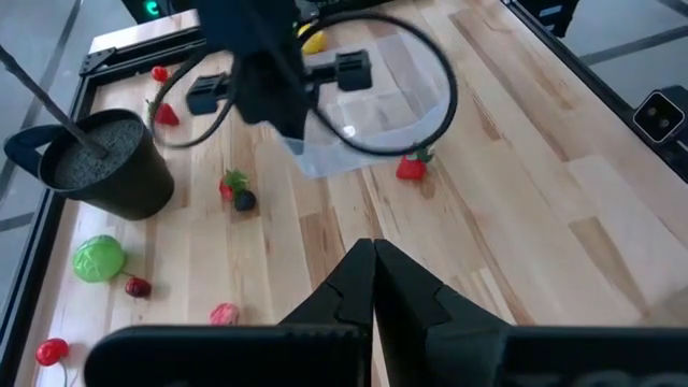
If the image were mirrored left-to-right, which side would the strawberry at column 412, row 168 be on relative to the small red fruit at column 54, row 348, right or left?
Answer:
left
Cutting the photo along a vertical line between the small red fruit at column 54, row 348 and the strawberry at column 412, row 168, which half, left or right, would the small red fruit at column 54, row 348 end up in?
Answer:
left
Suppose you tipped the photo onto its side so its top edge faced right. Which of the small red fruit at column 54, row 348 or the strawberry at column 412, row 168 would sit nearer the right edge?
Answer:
the strawberry
